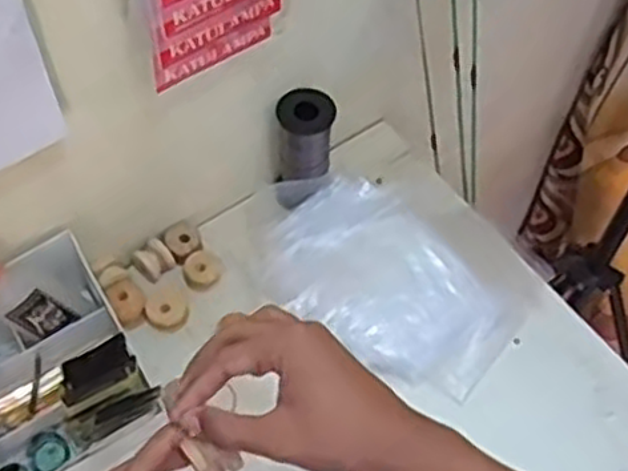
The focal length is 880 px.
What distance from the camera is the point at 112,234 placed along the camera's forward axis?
746mm

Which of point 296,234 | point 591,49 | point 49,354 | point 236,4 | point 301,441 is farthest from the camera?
point 591,49

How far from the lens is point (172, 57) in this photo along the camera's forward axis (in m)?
0.579

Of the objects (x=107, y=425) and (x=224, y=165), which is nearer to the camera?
(x=107, y=425)

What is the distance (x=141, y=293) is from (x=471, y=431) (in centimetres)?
28.8

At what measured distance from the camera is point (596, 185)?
1109 millimetres

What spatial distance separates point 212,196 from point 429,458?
37.7 centimetres

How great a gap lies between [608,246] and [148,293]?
57.7 centimetres

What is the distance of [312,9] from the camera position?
70.8 centimetres

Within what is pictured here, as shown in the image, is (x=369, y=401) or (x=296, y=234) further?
(x=296, y=234)

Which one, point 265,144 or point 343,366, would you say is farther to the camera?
point 265,144

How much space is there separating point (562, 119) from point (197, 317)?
61.9cm

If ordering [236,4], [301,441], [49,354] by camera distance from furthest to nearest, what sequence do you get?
[49,354] > [236,4] > [301,441]

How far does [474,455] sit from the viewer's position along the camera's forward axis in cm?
45.4

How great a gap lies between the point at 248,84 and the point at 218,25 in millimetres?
153

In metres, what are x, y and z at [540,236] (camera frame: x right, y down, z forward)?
(0.334, 0.000, 1.320)

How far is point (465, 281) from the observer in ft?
2.404

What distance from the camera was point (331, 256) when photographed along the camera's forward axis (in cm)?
74.0

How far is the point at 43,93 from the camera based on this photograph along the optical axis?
0.538 m

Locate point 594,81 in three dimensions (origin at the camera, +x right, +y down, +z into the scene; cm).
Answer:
(33.8, -18.6, 107.4)

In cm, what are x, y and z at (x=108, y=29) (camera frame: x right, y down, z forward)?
(-13.4, -13.4, 55.6)

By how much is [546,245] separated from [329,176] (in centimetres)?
64.4

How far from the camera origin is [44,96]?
540mm
